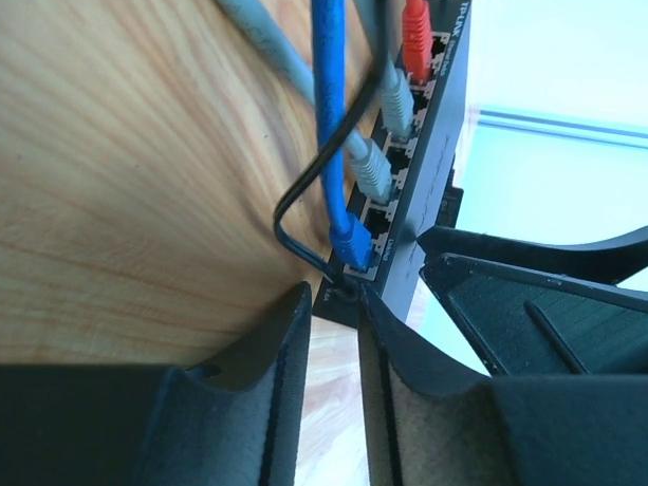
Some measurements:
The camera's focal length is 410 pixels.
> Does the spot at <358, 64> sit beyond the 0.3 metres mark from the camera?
No.
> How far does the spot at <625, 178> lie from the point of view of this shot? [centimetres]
I'd say 67.8 centimetres.
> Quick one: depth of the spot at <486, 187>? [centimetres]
Estimated at 74.8 centimetres.
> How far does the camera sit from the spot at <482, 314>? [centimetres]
Approximately 13.9 centimetres.
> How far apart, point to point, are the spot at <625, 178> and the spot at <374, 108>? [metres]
Just about 0.712 metres.
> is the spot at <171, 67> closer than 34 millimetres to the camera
No.
